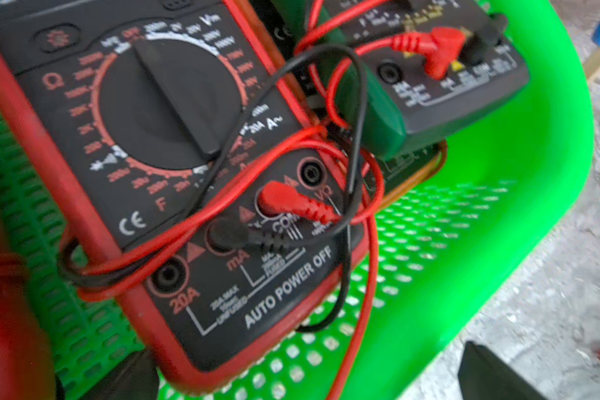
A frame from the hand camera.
the red-framed multimeter at pixel (119,58)/the bright green perforated plastic basket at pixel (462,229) closer to jaws: bright green perforated plastic basket
